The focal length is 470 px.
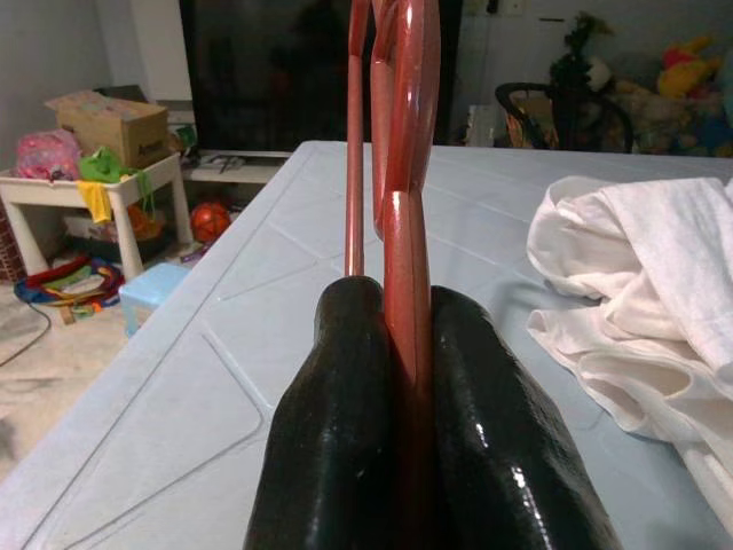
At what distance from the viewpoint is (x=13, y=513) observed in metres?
0.175

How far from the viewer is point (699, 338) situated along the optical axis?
0.215m

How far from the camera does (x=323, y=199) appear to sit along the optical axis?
0.533 m

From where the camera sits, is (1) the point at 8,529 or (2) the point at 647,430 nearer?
(1) the point at 8,529

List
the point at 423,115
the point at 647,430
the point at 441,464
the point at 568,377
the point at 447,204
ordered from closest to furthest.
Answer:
the point at 441,464
the point at 423,115
the point at 647,430
the point at 568,377
the point at 447,204

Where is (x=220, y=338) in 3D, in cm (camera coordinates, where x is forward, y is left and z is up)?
(28.3, 9.3, -3.9)

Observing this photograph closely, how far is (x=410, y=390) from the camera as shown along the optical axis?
0.226ft

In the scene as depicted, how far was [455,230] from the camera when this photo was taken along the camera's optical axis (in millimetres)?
461

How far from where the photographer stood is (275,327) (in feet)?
0.975

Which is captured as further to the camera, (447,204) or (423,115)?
(447,204)

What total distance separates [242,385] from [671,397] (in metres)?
0.208

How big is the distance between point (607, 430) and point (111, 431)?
237mm

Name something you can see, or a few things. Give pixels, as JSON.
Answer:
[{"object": "hanger", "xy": [403, 171]}]

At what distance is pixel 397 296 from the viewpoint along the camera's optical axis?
0.077 meters

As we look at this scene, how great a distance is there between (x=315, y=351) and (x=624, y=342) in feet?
0.831

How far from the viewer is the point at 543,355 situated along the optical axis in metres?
0.283

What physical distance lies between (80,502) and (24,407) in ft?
4.426

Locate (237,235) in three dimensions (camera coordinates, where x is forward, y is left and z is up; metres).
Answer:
(0.431, 0.126, 0.036)
